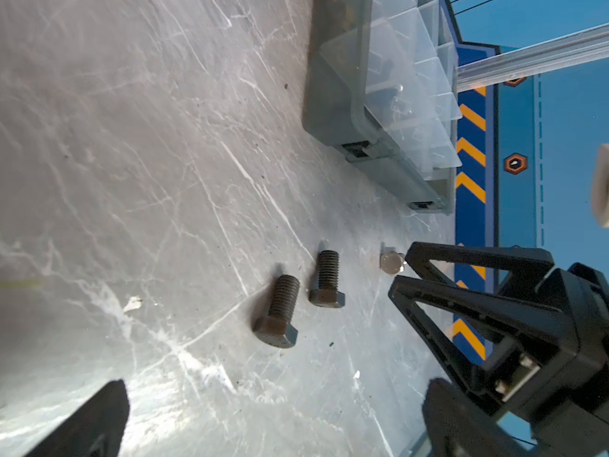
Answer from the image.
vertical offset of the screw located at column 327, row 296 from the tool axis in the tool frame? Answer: 6.4 centimetres down.
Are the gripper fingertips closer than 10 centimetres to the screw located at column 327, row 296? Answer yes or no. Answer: No.
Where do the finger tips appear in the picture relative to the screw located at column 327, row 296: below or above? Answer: Below.
